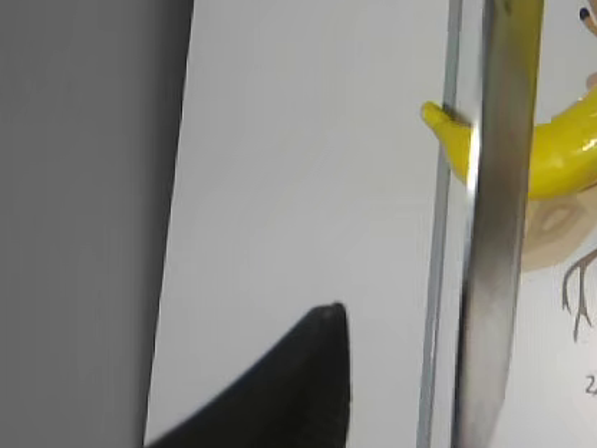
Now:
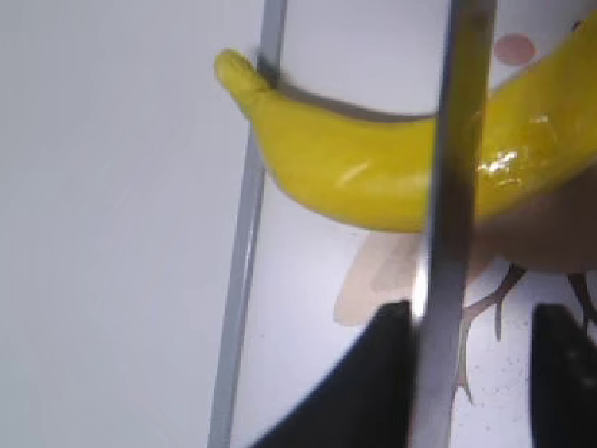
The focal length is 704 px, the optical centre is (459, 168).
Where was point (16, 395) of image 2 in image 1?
hidden
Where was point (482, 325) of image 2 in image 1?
[593, 270]
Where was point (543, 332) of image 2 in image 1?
on the gripper
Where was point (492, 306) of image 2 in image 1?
out of view
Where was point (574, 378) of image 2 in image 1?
on the gripper
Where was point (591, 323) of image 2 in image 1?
out of view
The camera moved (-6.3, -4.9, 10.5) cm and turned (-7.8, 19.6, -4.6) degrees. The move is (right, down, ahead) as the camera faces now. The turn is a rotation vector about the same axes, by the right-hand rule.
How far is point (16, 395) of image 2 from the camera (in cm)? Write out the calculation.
Same point in image 1: hidden, so can't triangulate
Depth by eye ~ 25.7 cm
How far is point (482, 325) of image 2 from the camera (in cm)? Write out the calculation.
Same point in image 1: (593, 270)
Lens distortion: small
Corrected for the turn = (593, 270) rotated by (7.8, -19.6, 4.6) degrees = (345, 173)
Parallax in y = 173 - 325 = -152 px
Pixels from centre = 173 - 168 = 5 px
Depth = (focal length * move down - pixels from centre * move ahead) / parallax = (704 * (-4.9) - 5 * 10.5) / (-152) = (-3449.6 - 52.5) / (-152) = -3502.1 / (-152) = 23.0 cm
